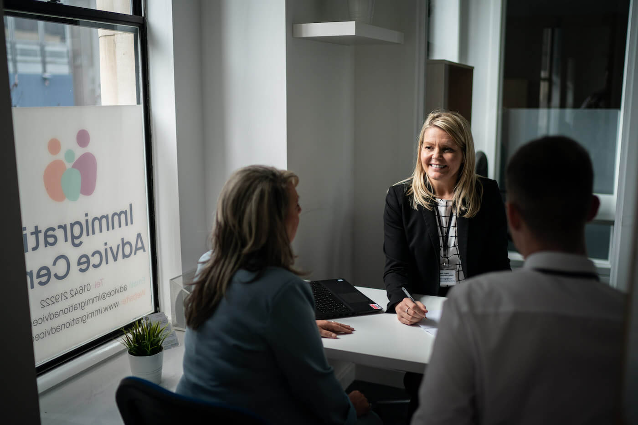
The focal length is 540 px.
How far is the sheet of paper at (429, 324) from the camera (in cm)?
193.5
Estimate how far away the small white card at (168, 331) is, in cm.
210.2
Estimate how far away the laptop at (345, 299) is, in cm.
214.3
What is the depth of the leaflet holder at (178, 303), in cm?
233.6
